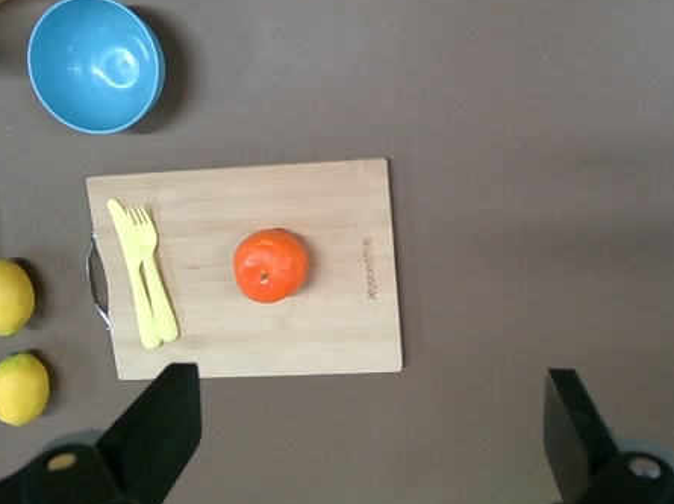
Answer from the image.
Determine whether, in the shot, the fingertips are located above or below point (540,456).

Above

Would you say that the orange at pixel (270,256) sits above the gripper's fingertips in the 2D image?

Yes

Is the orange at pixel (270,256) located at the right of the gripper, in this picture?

No

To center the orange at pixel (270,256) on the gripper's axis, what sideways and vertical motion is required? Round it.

Left 13 cm / down 5 cm

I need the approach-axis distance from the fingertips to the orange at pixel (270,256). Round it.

Approx. 41 cm

